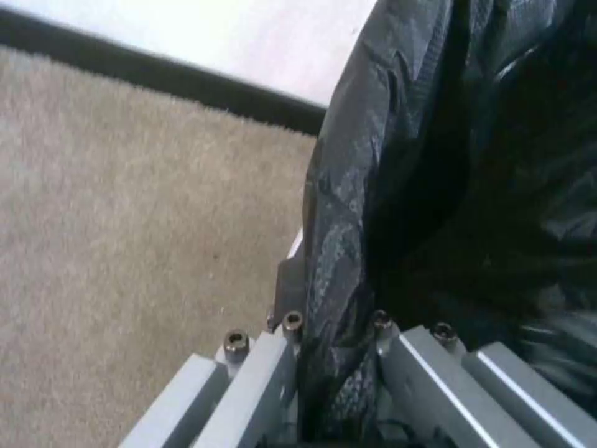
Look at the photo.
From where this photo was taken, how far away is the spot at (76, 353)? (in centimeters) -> 34.4 cm
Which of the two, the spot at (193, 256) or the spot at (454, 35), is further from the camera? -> the spot at (193, 256)
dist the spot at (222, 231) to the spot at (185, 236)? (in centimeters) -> 5.2 cm
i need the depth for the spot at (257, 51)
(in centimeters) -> 44.2 cm
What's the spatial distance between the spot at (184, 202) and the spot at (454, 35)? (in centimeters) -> 39.7 cm
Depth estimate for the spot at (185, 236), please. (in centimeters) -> 42.9 cm
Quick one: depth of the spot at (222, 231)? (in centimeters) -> 44.7 cm
